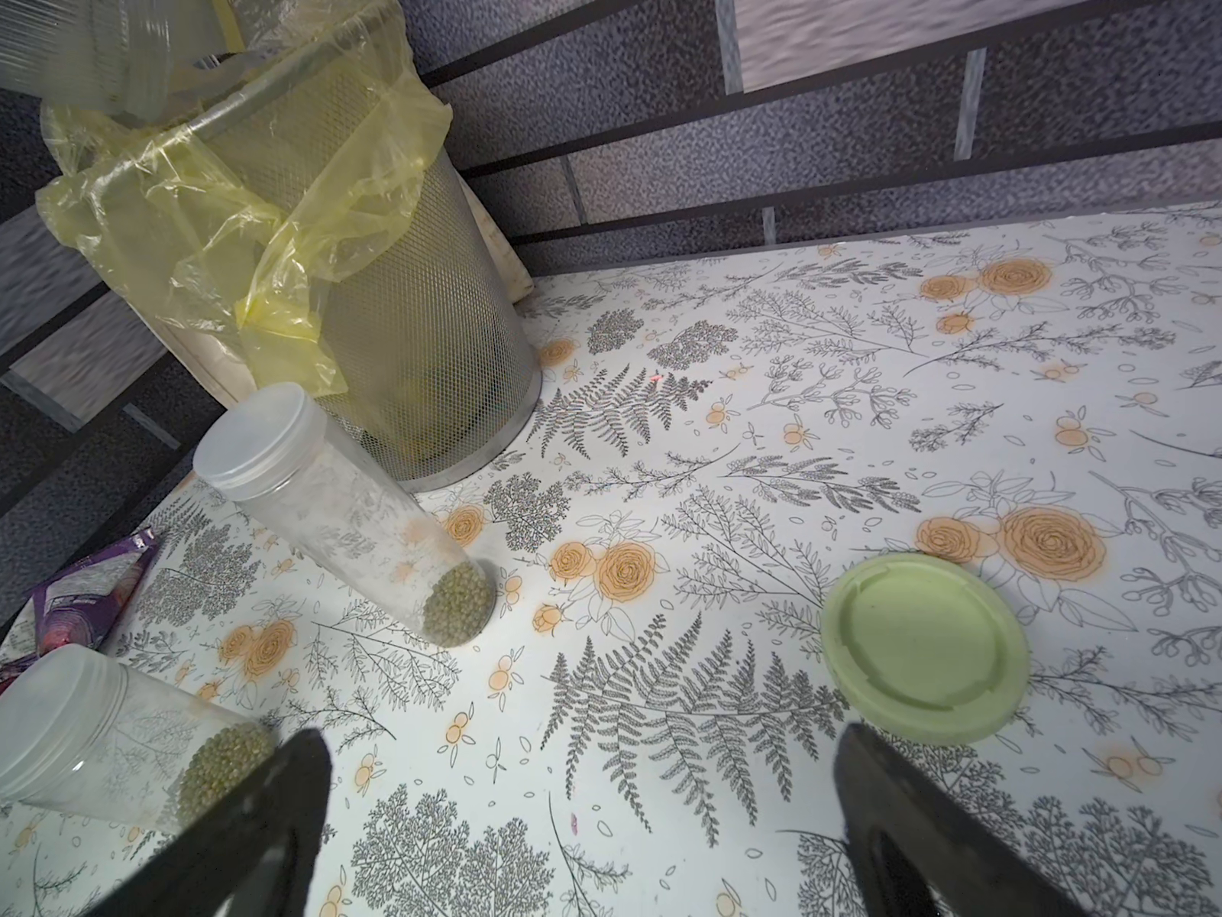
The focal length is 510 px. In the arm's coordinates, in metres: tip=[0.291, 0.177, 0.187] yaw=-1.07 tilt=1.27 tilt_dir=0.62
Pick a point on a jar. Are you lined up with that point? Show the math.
Jar: pixel (280, 456)
Spot straight below the gripper: (730, 898)
Gap right in the image: about -0.135 m
Gap up in the image: about 0.123 m
Image right, in the arm's axes = (cos(yaw), sin(yaw)) = (cos(-1.07), sin(-1.07)) = (0.480, -0.877)
Image up, in the arm's axes = (-sin(yaw), cos(yaw)) = (0.877, 0.480)
Move = gap right * image right + gap up * image up = -0.135 * (0.480, -0.877) + 0.123 * (0.877, 0.480) = (0.043, 0.177) m
New position = tip + move = (0.291, 0.177) + (0.043, 0.177) = (0.334, 0.354) m
Length of the move = sqrt(0.043^2 + 0.177^2) = 0.182 m
Lined up (within 0.02 m)? 0.182 >= 0.02, so no
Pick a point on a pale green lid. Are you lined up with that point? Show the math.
Pale green lid: pixel (922, 632)
Spot straight below the gripper: (730, 898)
Gap right in the image: about 0.108 m
Gap up in the image: about 0.088 m
Image right, in the arm's axes = (cos(yaw), sin(yaw)) = (cos(-1.07), sin(-1.07)) = (0.480, -0.877)
Image up, in the arm's axes = (-sin(yaw), cos(yaw)) = (0.877, 0.480)
Move = gap right * image right + gap up * image up = 0.108 * (0.480, -0.877) + 0.088 * (0.877, 0.480) = (0.129, -0.052) m
New position = tip + move = (0.291, 0.177) + (0.129, -0.052) = (0.420, 0.125) m
Length of the move = sqrt(0.129^2 + (-0.052)^2) = 0.139 m
Lined up (within 0.02 m)? 0.139 >= 0.02, so no
